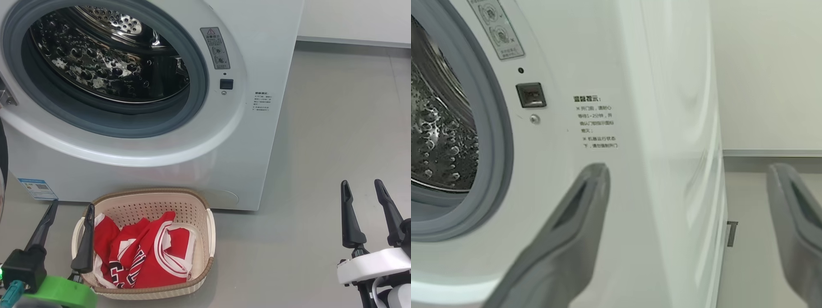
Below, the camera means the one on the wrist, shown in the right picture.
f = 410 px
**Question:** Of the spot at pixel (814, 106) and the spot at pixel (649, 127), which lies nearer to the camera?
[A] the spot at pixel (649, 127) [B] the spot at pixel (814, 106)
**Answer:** [A]

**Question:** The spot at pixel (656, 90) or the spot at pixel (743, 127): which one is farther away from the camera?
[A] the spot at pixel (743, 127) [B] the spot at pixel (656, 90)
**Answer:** [A]

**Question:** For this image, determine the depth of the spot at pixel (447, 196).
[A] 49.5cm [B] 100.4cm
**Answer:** [A]

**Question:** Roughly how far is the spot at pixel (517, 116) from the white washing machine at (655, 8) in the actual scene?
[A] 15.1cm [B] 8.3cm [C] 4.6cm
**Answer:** [A]

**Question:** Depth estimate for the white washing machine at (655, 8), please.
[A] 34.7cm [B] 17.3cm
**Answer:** [A]

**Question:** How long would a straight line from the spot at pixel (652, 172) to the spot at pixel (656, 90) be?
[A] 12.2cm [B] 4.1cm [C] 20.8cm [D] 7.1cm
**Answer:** [D]

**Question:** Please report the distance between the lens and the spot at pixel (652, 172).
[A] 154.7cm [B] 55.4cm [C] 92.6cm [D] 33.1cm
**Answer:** [D]

